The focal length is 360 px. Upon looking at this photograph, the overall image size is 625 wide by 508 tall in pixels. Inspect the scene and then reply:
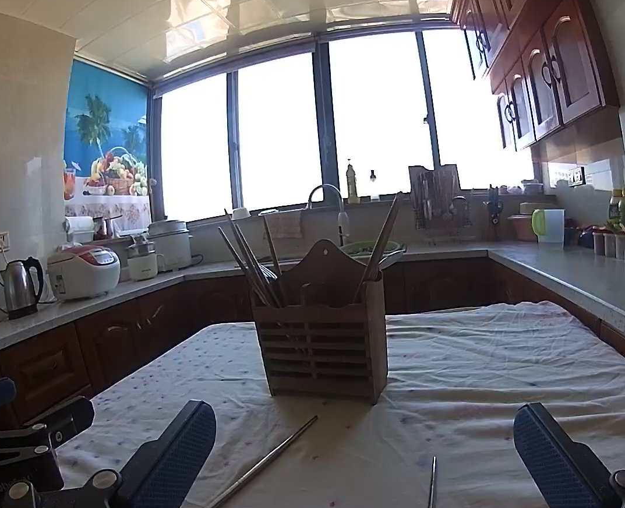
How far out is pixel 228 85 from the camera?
236.9 cm

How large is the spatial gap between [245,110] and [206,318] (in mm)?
1478

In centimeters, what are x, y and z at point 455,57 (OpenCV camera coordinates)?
(87.6, -132.5, 197.4)

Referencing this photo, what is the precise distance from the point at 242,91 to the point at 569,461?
268.2cm

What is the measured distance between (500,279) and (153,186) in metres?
2.389

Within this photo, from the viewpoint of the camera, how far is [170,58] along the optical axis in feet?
7.331

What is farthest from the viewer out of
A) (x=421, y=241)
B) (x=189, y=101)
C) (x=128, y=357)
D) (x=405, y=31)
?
(x=189, y=101)

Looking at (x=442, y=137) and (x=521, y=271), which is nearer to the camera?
(x=521, y=271)

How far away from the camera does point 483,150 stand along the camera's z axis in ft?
6.491

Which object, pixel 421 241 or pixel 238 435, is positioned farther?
pixel 421 241

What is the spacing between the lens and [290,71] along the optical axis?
2.270 metres

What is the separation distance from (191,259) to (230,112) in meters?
1.061

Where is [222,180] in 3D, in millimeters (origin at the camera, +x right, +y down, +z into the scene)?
(-639, -523, 2443)

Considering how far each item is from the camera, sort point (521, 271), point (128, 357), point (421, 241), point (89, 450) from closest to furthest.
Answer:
point (89, 450) < point (521, 271) < point (128, 357) < point (421, 241)

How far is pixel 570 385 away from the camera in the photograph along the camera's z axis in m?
0.312

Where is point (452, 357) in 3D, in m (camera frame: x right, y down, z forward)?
(0.196, 0.145, 0.463)

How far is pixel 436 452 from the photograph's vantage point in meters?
0.263

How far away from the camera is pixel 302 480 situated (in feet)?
0.833

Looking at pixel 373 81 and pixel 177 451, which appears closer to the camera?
pixel 177 451

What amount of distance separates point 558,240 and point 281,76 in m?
2.018

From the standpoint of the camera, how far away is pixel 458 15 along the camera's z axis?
1.732m

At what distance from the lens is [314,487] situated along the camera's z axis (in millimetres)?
242

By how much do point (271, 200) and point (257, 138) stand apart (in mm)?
452
